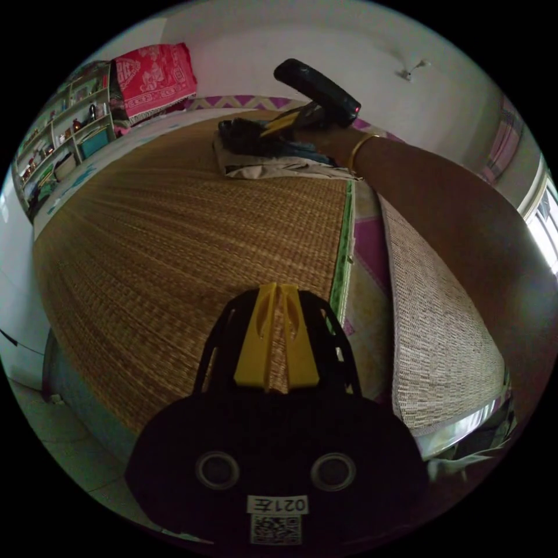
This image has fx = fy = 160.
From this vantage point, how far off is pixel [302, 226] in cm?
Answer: 26.7 cm
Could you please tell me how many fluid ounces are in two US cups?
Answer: There are 16 US fluid ounces in two US cups.
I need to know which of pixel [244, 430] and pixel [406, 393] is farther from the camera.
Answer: pixel [406, 393]
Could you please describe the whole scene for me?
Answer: A wide fisheye view shows a room with a large bed-like surface covered by a tan woven mat, with some folded fabric lying on it. A black gripper with yellow fingers is in the foreground, and an arm reaches in from the right near another black and yellow device. Shelves holding various items and a red patterned cloth are at the left, and a bright window is at the right.
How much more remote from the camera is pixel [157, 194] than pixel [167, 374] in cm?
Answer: 13.0 cm
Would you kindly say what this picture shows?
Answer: It shows a fisheye view of an indoor room, with a black and yellow gripper held above a woven mat and a person's arm reaching in from the right.
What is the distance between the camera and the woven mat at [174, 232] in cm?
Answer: 22.4 cm
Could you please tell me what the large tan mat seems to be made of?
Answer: Woven straw or similar plant fibre
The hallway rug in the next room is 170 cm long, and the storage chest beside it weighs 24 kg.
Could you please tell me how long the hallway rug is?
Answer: The hallway rug is 170 cm long.
